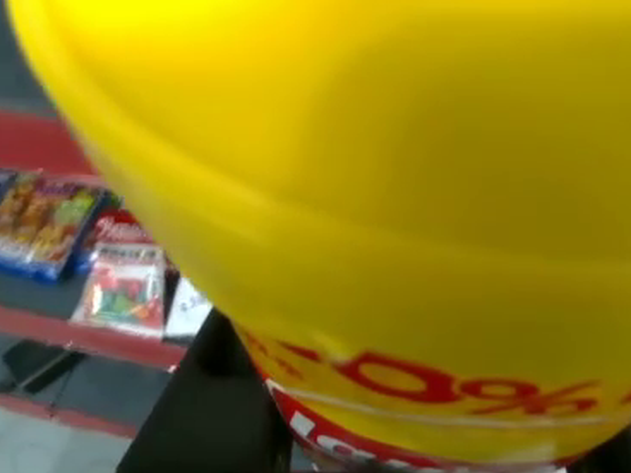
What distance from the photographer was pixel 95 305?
775 mm

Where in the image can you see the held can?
[511,144]

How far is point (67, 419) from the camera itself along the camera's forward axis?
1.145 metres

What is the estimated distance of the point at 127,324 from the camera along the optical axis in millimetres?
758

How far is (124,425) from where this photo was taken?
1114mm

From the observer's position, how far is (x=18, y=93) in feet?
1.277

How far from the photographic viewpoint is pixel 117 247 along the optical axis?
0.784m

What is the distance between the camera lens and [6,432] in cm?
123.4

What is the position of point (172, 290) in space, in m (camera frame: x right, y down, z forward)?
(-0.187, 0.072, 0.763)

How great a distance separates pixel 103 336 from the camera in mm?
773
